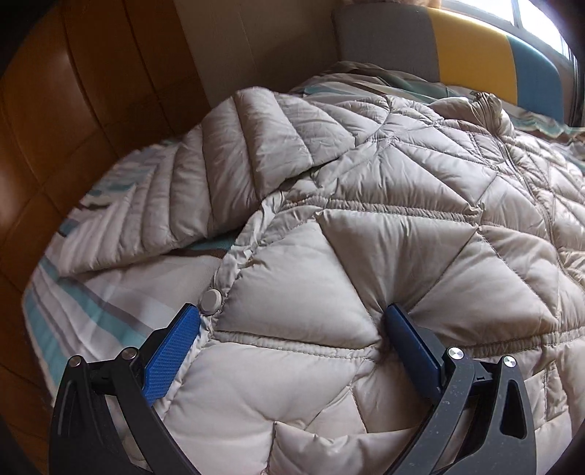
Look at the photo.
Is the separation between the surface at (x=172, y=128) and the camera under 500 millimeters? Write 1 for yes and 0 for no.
0

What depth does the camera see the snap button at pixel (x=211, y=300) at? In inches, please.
About 4.0 inches.

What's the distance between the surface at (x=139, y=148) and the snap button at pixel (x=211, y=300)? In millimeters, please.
Roughly 1203 millimeters.

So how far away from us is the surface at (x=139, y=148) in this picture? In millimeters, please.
I'd say 886 millimeters.

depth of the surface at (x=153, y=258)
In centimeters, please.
Its depth is about 18.3 centimeters.

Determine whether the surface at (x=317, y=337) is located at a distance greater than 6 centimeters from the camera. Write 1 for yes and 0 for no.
1

